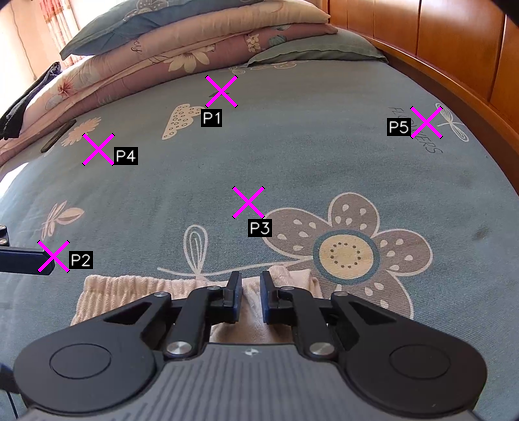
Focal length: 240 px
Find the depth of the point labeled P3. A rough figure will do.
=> 24cm
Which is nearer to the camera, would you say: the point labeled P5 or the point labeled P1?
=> the point labeled P5
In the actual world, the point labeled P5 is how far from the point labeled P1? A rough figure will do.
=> 40cm
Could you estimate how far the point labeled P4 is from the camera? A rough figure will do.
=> 41cm
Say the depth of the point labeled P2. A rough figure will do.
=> 25cm
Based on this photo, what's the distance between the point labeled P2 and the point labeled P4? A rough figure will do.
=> 26cm
